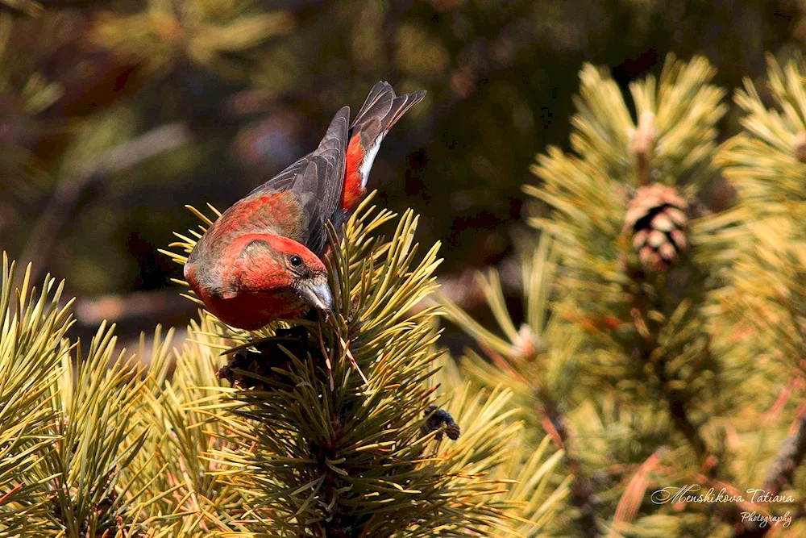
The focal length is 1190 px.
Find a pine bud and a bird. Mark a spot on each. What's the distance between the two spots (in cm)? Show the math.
Pine bud: at (643, 145), depth ~ 56.6 cm
Bird: at (292, 222), depth ~ 62.6 cm
Difference across the image ~ 17.6 cm
Depth difference = 62.6 - 56.6 = 6.0 cm
Total distance = sqrt(difference across the image**2 + depth difference**2) = sqrt(17.6**2 + 6.0**2) = 18.6 cm
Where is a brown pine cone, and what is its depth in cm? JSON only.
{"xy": [658, 226], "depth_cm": 54.8}
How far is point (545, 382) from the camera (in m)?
0.586
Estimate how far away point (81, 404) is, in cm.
45.7
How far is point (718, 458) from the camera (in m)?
0.580
